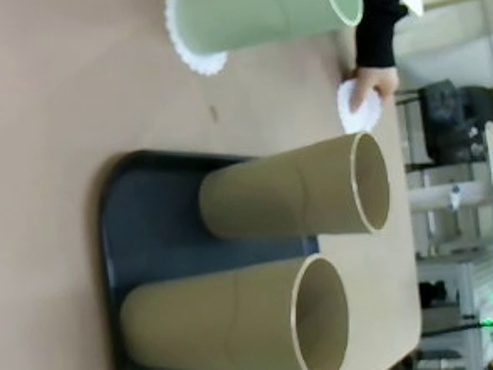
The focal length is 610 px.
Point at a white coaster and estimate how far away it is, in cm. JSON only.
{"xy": [206, 64], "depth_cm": 57.9}
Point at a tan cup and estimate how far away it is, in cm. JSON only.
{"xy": [269, 322], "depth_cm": 36.5}
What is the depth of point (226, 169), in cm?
54.5
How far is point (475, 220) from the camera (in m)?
2.494
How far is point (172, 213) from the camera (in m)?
0.520
